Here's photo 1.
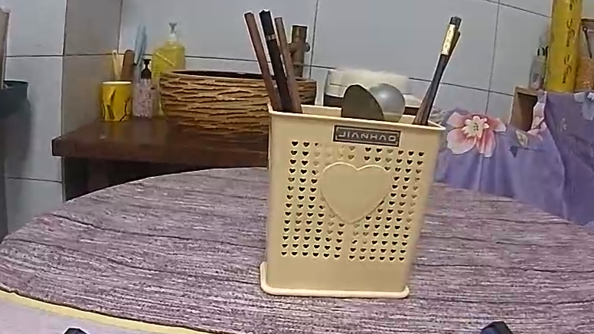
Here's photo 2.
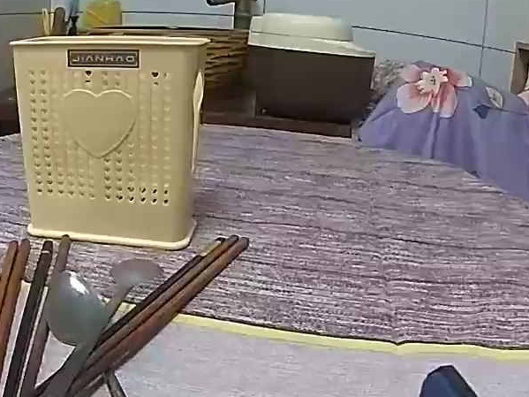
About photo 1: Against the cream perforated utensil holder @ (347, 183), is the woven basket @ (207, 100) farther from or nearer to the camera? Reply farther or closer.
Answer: farther
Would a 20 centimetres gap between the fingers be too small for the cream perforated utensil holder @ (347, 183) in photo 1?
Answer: No.
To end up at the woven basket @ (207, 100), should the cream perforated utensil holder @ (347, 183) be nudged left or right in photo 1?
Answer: left
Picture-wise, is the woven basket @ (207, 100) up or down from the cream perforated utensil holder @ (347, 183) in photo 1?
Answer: up
